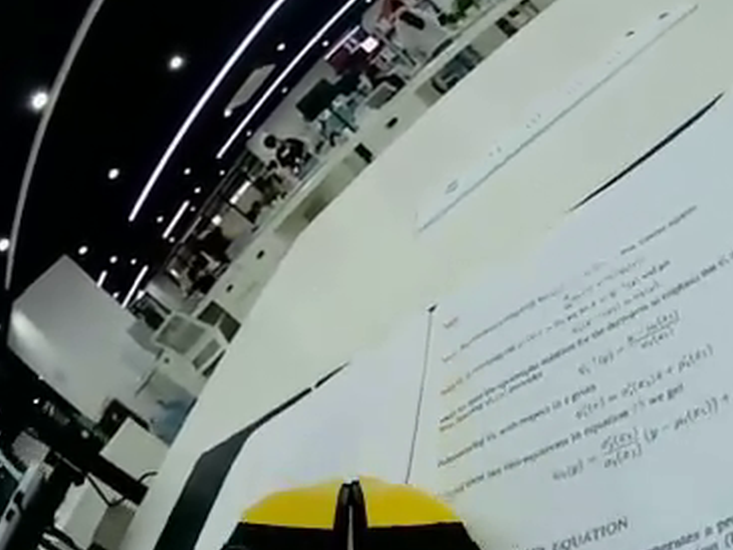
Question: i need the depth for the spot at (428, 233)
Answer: 31.6cm

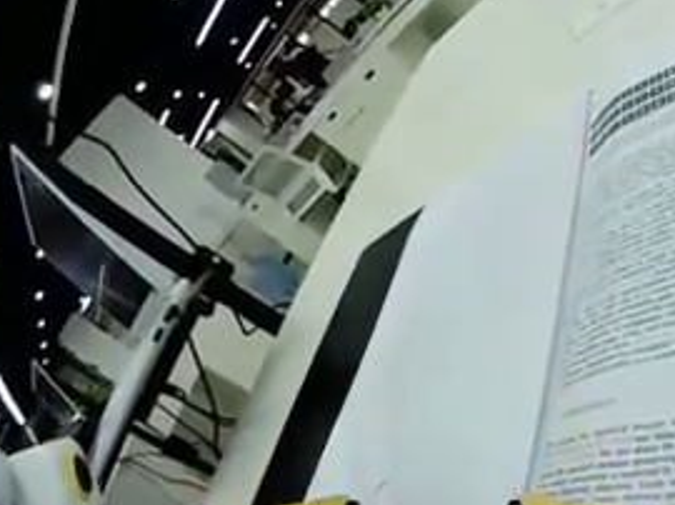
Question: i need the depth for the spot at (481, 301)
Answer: 26.5cm

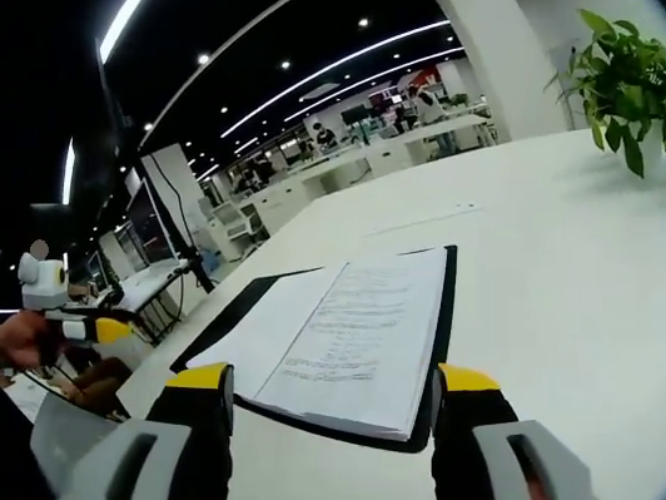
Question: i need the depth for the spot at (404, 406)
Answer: 18.8cm

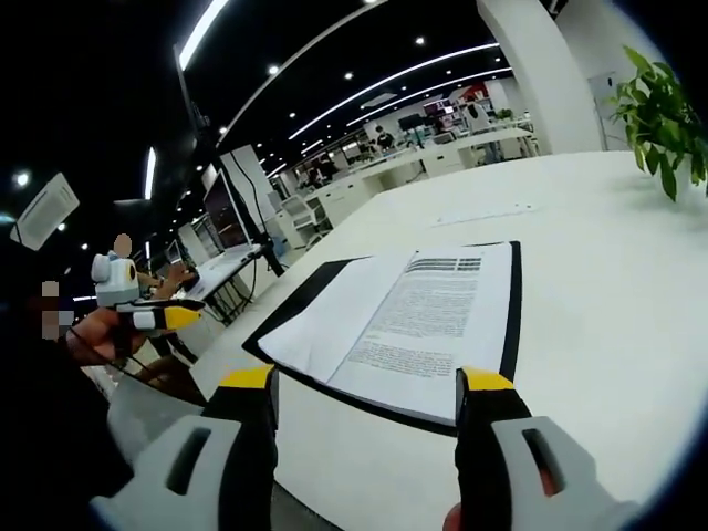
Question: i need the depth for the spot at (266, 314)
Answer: 52.8cm

